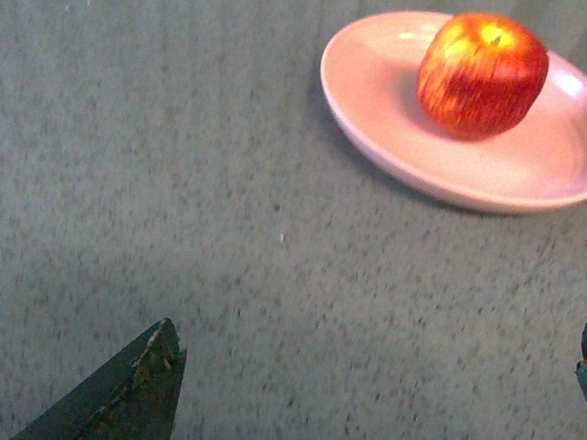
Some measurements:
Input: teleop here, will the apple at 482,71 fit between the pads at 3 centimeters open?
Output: no
